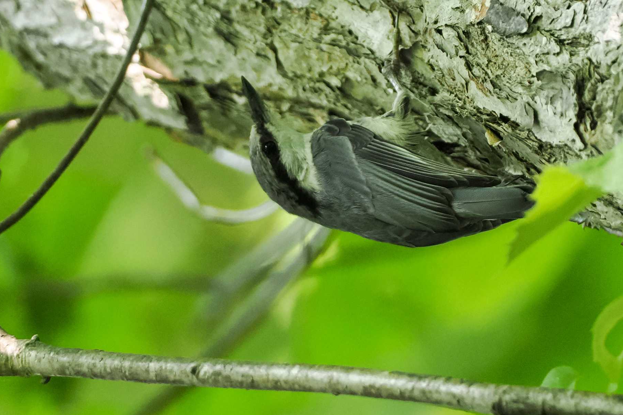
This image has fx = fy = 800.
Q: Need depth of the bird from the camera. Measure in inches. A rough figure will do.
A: 12 inches.
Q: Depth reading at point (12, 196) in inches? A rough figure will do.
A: 17 inches.
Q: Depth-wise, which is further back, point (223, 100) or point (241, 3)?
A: Point (223, 100).
